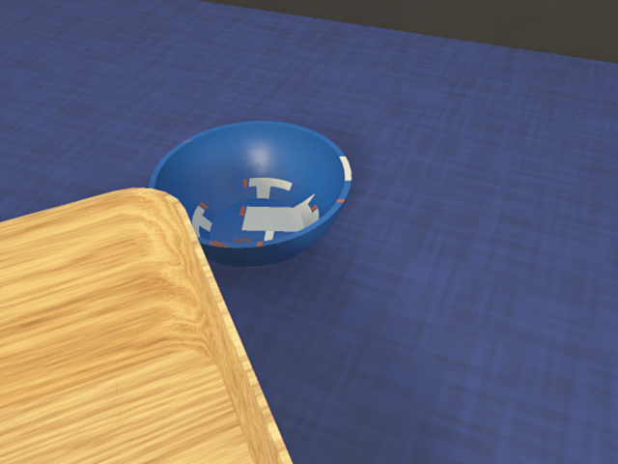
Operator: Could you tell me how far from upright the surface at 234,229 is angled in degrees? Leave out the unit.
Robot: 90
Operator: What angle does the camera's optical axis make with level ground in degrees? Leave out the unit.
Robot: 43
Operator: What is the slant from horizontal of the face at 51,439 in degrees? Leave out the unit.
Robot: 0
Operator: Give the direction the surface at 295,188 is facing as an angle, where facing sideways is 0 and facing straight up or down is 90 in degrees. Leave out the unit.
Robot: 42
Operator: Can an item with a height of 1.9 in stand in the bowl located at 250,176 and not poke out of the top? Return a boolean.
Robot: False
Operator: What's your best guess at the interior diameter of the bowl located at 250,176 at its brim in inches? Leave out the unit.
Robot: 3.1
